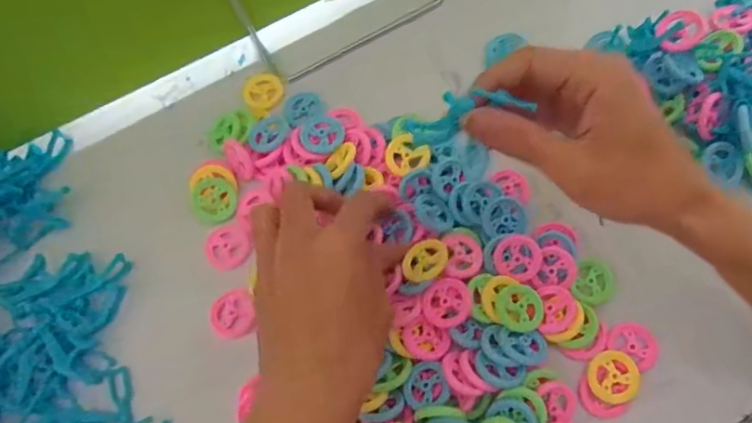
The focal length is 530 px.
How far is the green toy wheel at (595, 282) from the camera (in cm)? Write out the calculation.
Endpoints: (592, 258), (592, 307)
Actual size ≈ 3.1 cm
Size in the image = 307 - 258 = 49 px
Distance = focal length × actual size / size in the image = 530 × 3.1 / 49 = 33.5 cm
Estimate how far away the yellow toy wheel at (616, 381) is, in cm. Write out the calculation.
Endpoints: (613, 349), (613, 406)
Actual size ≈ 3.3 cm
Size in the image = 406 - 349 = 57 px
Distance = focal length × actual size / size in the image = 530 × 3.3 / 57 = 30.7 cm
